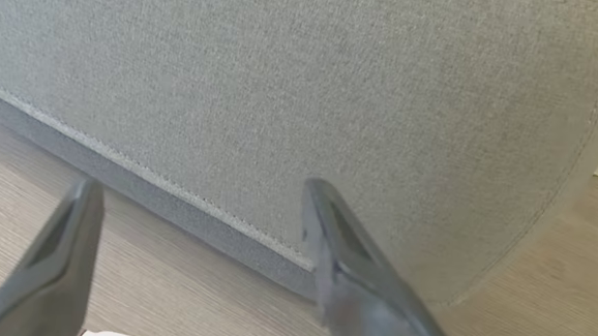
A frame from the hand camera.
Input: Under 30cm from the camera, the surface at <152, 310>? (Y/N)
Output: N
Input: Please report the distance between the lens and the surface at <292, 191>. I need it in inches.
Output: 12.9in
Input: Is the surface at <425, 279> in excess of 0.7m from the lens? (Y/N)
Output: N
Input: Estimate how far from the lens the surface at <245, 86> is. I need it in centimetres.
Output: 29.4cm
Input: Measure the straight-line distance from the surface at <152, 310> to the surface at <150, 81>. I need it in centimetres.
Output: 21.3cm
